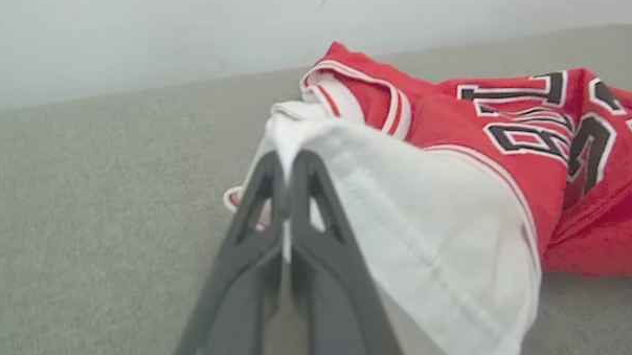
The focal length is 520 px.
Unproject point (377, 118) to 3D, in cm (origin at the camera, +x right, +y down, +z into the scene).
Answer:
(3.5, -3.5, 30.4)

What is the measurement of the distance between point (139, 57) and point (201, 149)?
0.245 m

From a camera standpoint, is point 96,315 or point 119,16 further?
point 119,16

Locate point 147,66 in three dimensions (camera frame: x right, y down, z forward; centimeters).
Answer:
(-17.7, -11.5, 51.2)

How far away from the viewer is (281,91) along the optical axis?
37.8 centimetres

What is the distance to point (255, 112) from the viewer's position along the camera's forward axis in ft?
1.150

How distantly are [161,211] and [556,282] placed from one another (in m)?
0.200

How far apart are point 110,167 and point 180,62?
0.264 m

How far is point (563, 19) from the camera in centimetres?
77.2

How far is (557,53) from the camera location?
0.492 m

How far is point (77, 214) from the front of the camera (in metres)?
0.258

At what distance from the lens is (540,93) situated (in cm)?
30.1

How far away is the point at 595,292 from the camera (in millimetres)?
263

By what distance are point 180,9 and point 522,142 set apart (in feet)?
1.198

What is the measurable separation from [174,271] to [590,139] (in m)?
0.215

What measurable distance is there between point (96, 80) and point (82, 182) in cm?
25.9

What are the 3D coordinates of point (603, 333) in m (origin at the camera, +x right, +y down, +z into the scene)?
(0.129, 0.070, 0.248)

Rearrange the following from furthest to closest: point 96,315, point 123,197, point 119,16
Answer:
point 119,16, point 123,197, point 96,315

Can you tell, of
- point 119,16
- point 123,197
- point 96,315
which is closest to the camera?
point 96,315

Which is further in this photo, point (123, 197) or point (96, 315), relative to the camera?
point (123, 197)

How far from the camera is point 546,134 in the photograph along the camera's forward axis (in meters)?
0.266

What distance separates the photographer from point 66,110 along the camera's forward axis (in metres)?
0.339
